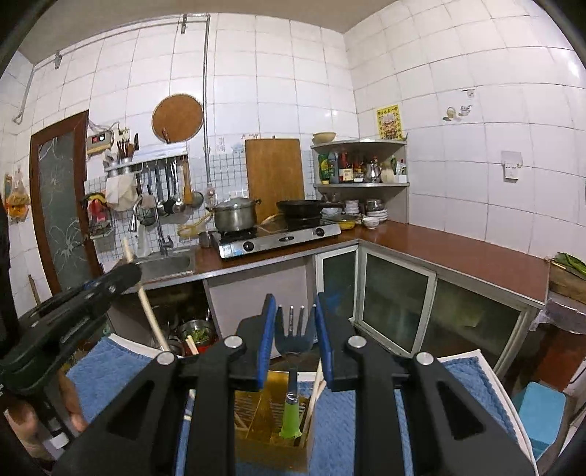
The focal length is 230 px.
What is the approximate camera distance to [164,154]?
1.18m

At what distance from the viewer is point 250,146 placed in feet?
4.88

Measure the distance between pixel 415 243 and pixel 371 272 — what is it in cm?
32.3

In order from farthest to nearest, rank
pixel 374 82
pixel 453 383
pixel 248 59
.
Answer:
pixel 374 82
pixel 248 59
pixel 453 383

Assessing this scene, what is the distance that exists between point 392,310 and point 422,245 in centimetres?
41.9

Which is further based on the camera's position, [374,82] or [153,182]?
[374,82]

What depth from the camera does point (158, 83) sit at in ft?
3.56

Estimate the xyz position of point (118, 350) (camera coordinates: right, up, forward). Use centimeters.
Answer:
(-49.2, -30.9, 43.6)

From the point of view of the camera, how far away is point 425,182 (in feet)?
4.55

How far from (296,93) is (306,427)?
6.417ft

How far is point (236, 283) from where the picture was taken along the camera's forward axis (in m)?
1.12

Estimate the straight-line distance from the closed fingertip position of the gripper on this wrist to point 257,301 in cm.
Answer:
113.1

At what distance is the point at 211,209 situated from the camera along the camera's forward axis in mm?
1218

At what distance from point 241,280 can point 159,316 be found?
2.249ft

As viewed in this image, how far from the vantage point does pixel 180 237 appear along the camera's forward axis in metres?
1.38

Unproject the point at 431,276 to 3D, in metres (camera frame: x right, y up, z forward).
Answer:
(0.629, -0.162, 0.882)

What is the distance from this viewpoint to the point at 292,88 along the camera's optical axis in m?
1.53

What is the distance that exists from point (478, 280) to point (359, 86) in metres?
1.90

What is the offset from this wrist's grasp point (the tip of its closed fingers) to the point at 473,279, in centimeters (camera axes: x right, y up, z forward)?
(71.6, -11.9, 55.2)

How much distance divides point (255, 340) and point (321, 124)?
1.93 meters

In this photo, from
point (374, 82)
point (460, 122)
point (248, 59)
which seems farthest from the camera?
point (374, 82)

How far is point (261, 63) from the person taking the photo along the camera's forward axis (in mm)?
1368

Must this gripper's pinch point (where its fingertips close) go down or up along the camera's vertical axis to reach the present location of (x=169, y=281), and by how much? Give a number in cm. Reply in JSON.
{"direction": "down", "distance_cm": 14.9}

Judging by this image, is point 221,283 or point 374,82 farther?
point 374,82

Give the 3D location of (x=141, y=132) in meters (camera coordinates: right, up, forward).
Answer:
(-1.022, 0.731, 1.139)

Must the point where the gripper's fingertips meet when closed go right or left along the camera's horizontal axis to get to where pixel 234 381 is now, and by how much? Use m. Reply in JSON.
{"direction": "left", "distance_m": 0.020}

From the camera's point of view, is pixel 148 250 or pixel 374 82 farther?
pixel 374 82
